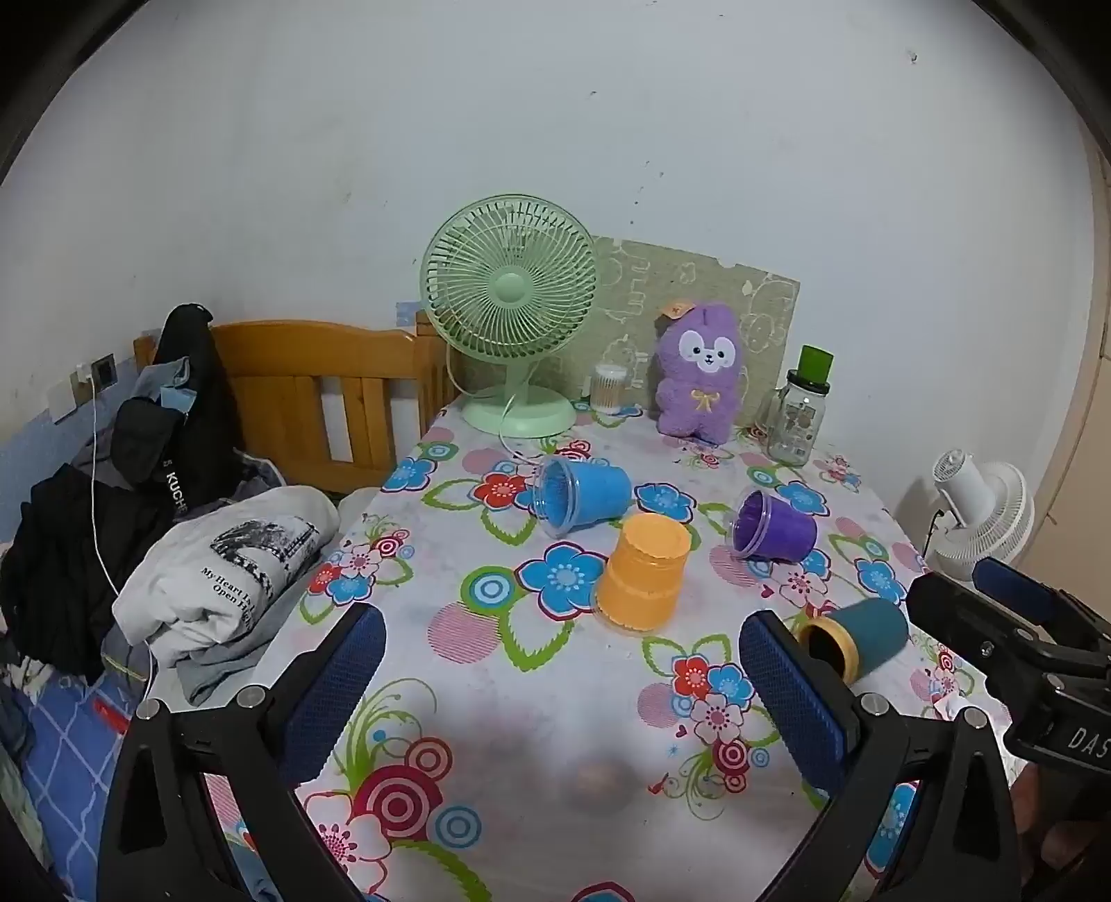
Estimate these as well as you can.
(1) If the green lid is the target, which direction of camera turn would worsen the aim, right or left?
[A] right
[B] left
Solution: [B] left
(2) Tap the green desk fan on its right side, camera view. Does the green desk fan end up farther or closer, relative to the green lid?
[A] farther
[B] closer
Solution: [A] farther
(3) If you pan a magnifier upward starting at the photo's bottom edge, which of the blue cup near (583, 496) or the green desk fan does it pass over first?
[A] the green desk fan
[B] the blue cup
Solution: [B] the blue cup
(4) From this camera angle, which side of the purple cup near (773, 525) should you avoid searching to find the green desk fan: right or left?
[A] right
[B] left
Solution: [A] right
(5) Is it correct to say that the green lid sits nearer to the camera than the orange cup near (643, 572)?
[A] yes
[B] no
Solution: [B] no
